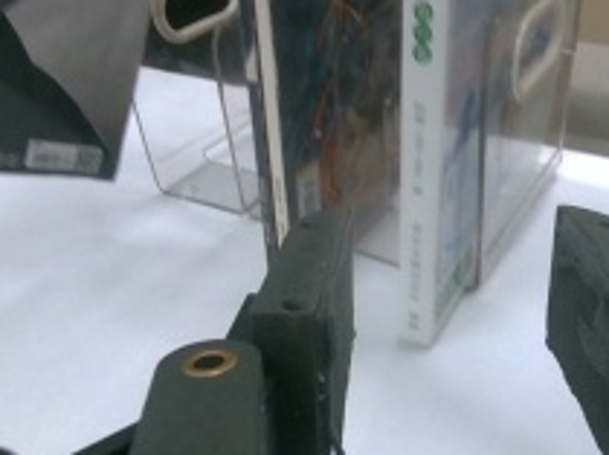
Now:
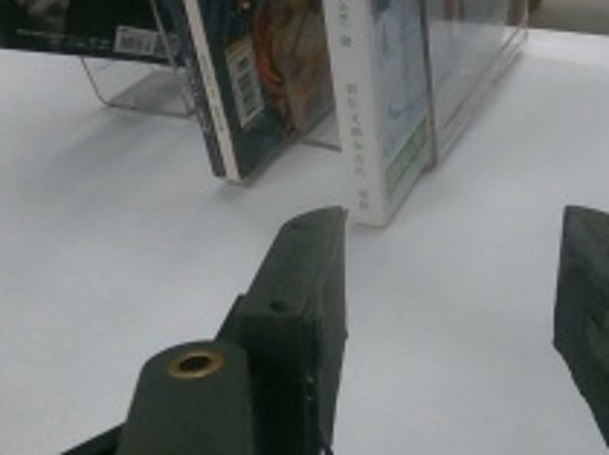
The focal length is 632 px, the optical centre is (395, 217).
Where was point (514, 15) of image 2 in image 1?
[552, 139]
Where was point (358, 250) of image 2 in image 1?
[404, 368]
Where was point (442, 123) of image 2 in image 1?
[486, 246]
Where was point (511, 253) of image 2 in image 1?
[548, 382]
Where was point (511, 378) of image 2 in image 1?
out of view
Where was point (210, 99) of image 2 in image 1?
[277, 215]
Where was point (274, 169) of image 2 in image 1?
hidden
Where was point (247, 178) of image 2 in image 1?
hidden
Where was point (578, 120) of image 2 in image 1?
out of view
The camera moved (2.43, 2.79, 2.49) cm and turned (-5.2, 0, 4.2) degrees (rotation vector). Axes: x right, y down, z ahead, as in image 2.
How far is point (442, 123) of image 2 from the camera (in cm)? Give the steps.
In image 1: (486, 246)
Lens distortion: small
With the camera's turn undone = (486, 246) rotated by (5.2, 0, -4.2) degrees = (486, 182)
Parallax in y = 182 − 123 = 59 px
Pixels from centre = 182 − 217 = -35 px
Depth = (focal length × move down − pixels from centre × move ahead) / parallax = (632 × 2.79 − (-35) × 2.49) / 59 = (1763.28 − (-87.15)) / 59 = 1850.43 / 59 = 31.4 cm
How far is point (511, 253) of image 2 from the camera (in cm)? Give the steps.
In image 1: (548, 382)
Lens distortion: small
With the camera's turn undone = (548, 382) rotated by (5.2, 0, -4.2) degrees = (555, 311)
Parallax in y = 311 − 253 = 58 px
Pixels from centre = 311 − 217 = 94 px
Depth = (focal length × move down − pixels from centre × move ahead) / parallax = (632 × 2.79 − 94 × 2.49) / 58 = (1763.28 − 234.06) / 58 = 1529.22 / 58 = 26.4 cm
